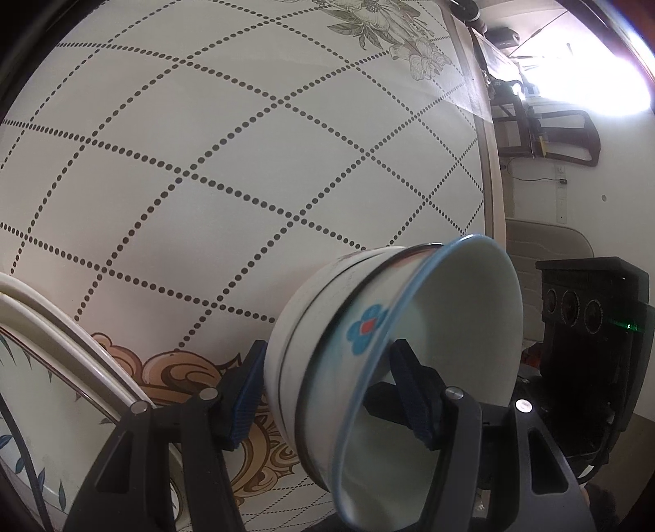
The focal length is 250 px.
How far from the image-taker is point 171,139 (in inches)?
3.51

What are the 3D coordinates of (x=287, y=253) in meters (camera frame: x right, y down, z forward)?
(-0.022, -0.014, 0.133)

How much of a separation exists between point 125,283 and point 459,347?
0.191 m

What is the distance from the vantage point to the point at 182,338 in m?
0.114

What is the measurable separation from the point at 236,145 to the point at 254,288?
0.075 meters

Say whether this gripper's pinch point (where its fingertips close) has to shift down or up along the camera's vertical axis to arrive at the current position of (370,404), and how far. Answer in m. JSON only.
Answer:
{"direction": "down", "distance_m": 0.028}

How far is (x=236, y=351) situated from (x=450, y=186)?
0.675 feet

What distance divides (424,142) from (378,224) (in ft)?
0.271

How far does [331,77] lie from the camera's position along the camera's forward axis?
0.389ft

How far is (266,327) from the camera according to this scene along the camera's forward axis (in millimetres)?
137

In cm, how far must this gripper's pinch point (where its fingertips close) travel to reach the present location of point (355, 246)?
6.1

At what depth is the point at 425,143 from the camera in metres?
0.165

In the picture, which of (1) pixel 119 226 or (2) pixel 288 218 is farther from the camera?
(2) pixel 288 218

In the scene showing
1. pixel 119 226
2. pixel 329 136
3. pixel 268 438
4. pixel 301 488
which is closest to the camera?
pixel 119 226

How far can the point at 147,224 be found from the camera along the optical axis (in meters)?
0.094

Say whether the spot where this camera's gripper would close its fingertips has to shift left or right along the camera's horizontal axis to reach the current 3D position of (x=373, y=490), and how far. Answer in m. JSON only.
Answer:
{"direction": "right", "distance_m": 0.023}

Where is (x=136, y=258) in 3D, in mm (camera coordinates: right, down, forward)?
(-92, -10, 94)

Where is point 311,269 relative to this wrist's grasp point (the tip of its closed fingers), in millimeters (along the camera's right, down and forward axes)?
(-10, -40, 12)

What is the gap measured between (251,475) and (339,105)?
0.280 meters

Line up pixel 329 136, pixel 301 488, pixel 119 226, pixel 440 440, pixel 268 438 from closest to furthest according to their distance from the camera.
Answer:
pixel 440 440 < pixel 119 226 < pixel 329 136 < pixel 268 438 < pixel 301 488

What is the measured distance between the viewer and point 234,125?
0.337 ft

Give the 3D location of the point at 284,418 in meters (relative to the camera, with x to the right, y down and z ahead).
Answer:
(-0.018, 0.055, 0.086)

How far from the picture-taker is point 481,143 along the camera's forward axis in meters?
0.204

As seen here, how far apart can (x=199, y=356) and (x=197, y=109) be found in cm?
12.9

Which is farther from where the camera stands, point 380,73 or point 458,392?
point 380,73

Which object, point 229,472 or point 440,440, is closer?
point 440,440

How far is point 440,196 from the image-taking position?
18.4 centimetres
